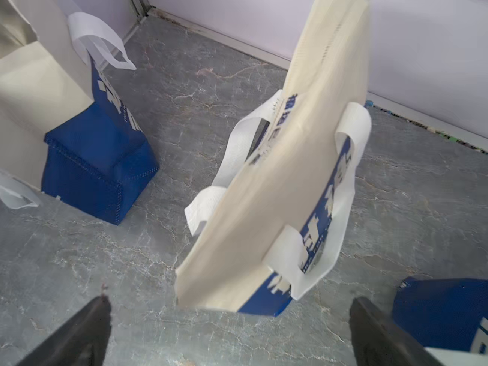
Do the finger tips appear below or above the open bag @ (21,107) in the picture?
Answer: below
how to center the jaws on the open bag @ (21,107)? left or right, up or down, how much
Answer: left: 18.1cm / up: 3.6cm
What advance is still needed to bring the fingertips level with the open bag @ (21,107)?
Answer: approximately 15.4cm
